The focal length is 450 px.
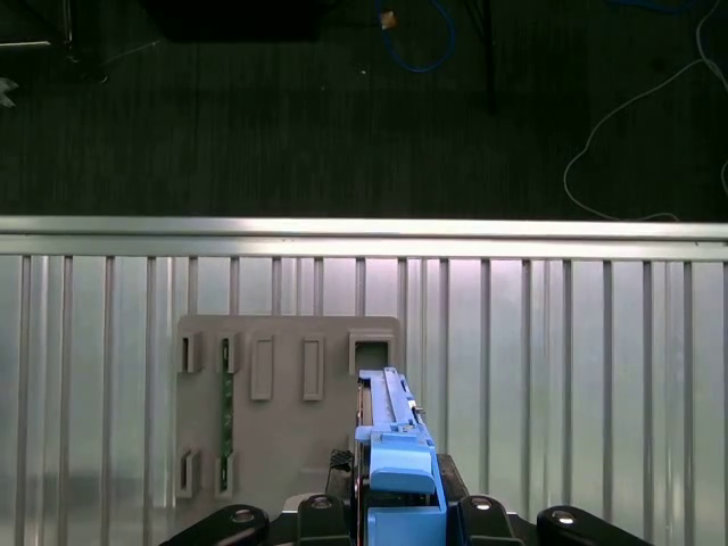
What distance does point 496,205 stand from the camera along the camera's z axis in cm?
125.7

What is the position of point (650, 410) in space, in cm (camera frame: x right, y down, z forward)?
(27.7, 12.7, 43.1)

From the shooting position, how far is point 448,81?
1260 mm

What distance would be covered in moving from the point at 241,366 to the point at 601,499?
1.198 feet

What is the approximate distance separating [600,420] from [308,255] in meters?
0.32

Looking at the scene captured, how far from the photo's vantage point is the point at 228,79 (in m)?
1.25

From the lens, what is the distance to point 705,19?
1289 mm

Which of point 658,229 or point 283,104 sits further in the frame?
point 283,104

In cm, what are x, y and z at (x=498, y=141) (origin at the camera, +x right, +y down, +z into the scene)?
(37.7, -38.6, 126.0)

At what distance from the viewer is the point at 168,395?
16.64 inches

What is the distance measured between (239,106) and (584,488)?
1.21m

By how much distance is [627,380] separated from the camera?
432mm

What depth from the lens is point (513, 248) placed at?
1.414ft

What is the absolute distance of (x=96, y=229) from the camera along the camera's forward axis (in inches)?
16.65

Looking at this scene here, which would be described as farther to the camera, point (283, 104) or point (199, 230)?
point (283, 104)

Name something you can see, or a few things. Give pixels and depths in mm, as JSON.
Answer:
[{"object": "disk", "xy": [393, 455], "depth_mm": 123}, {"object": "grey fixture plate", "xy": [286, 399], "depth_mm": 410}]

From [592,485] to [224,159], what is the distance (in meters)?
1.15
